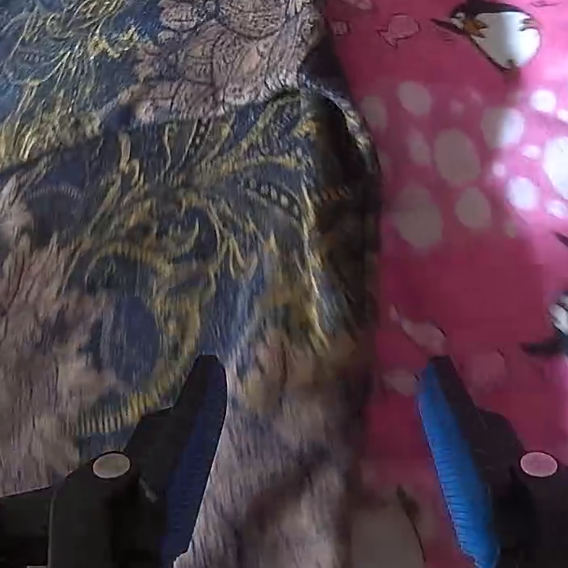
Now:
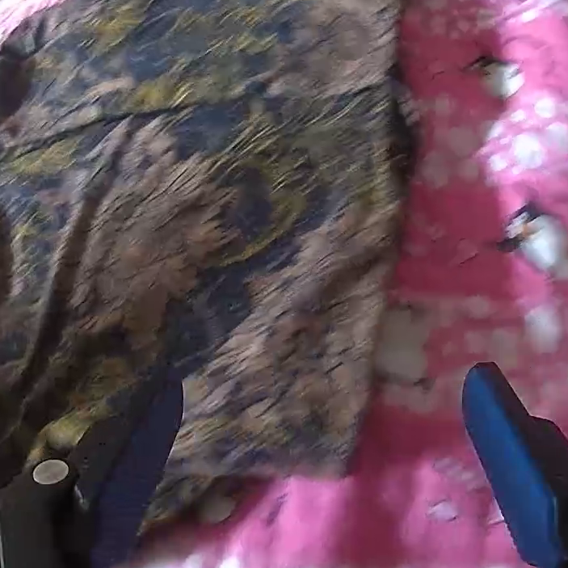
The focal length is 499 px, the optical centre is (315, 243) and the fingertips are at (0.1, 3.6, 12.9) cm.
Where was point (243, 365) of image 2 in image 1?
out of view
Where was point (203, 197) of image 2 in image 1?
[67, 312]
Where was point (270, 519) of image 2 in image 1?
out of view
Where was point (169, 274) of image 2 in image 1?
[43, 441]
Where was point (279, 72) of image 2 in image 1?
[146, 84]
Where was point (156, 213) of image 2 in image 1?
[19, 336]
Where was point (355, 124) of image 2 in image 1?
[268, 160]
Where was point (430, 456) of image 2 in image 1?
out of view
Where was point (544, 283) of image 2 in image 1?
out of view
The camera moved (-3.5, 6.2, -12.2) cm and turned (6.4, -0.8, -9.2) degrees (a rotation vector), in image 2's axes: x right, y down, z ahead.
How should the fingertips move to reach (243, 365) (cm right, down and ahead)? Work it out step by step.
Same point in image 1: out of view, so can't triangulate
Depth by eye ≈ 21.3 cm
Right of the camera ≈ -3.2 cm
Down from the camera ≈ 5.4 cm
Offset = (right, down, depth) - fingertips = (-3.2, 5.4, 21.3) - (0.1, 3.6, 12.9) = (-3.3, 1.8, 8.4) cm
Between the fingers? no
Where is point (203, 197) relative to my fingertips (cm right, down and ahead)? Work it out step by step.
Same point in image 1: (67, 312)
Lens distortion: too large to triangulate
Depth by eye ≈ 30.9 cm
Right of the camera ≈ -7.1 cm
Down from the camera ≈ -2.9 cm
Offset = (right, down, depth) - fingertips = (-7.1, -2.9, 30.9) - (0.1, 3.6, 12.9) = (-7.2, -6.5, 18.0) cm
Between the fingers? no
